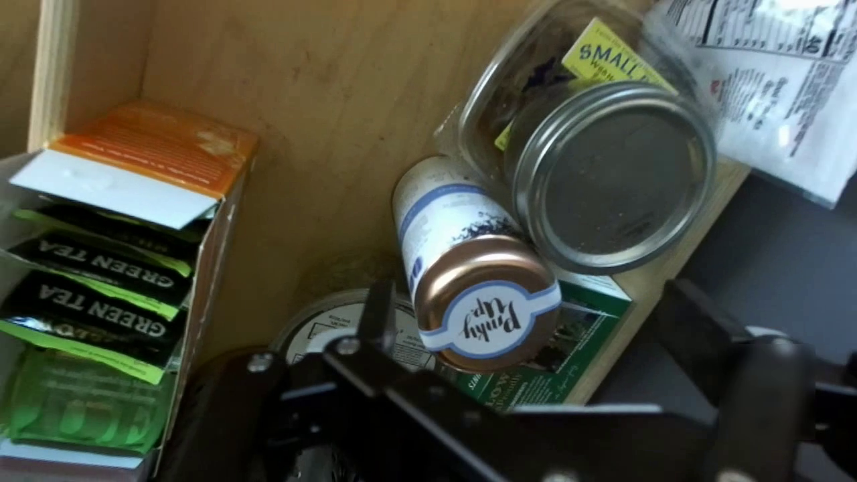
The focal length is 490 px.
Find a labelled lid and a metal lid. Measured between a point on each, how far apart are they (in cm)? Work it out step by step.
Labelled lid: at (486, 296), depth ~ 21.3 cm
Metal lid: at (617, 151), depth ~ 20.7 cm
Gap across the image ~ 8.2 cm
Depth gap = 21.3 - 20.7 = 0.6 cm
Total distance = sqrt(gap across the image**2 + depth gap**2) = sqrt(8.2**2 + 0.6**2) = 8.2 cm
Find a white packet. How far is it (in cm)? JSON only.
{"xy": [778, 44], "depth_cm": 23.6}
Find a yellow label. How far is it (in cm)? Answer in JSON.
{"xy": [602, 61], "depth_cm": 24.9}
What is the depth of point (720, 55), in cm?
26.2
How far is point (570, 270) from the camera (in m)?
0.230
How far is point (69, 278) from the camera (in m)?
0.211
